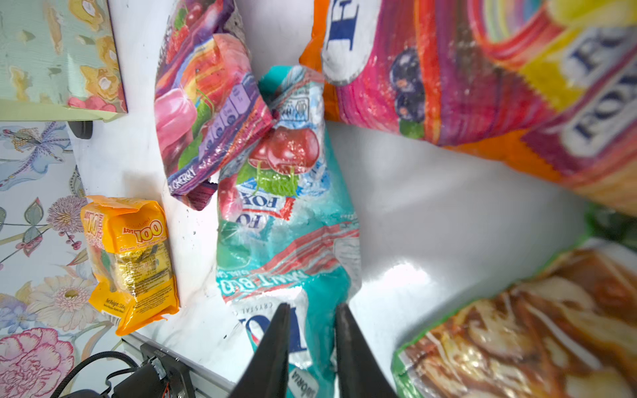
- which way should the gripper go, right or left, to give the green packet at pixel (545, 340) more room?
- Left
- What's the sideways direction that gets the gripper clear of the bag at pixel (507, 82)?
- Left
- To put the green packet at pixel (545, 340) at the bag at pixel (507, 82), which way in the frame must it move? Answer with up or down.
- Up
